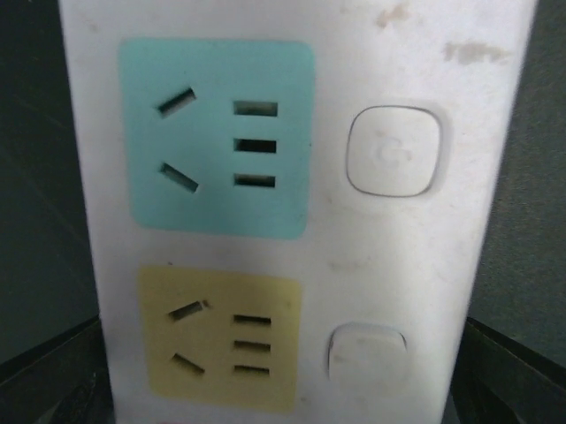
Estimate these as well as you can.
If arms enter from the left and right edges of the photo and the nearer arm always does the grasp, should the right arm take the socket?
yes
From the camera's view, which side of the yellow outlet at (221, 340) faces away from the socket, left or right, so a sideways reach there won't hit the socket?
left
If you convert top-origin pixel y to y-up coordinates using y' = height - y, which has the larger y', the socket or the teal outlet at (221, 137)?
the teal outlet
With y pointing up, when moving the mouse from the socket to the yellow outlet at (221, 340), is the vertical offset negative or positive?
negative
